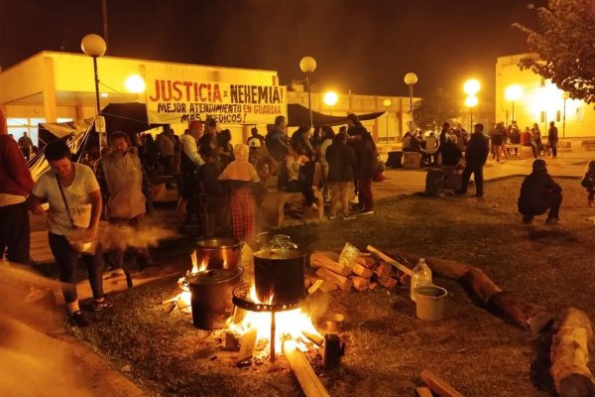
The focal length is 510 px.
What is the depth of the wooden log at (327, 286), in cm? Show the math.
Opposite edges: (319, 287), (338, 287)
Actual span ≈ 21.9 cm
Span in the image = 338 - 319 = 19 px
Distance from the camera = focal length × actual span / span in the image = 510 × 21.9 / 19 = 587.8 cm
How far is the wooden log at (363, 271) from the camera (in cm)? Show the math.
Opposite edges: (351, 265), (372, 276)
Actual span ≈ 28.5 cm
Span in the image = √((372 - 351)² + (276 - 265)²) = 24 px
Distance from the camera = focal length × actual span / span in the image = 510 × 28.5 / 24 = 605.6 cm
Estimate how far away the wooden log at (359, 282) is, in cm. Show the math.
Opposite edges: (350, 281), (369, 281)
Actual span ≈ 22.3 cm
Span in the image = 369 - 350 = 19 px
Distance from the camera = focal length × actual span / span in the image = 510 × 22.3 / 19 = 598.6 cm
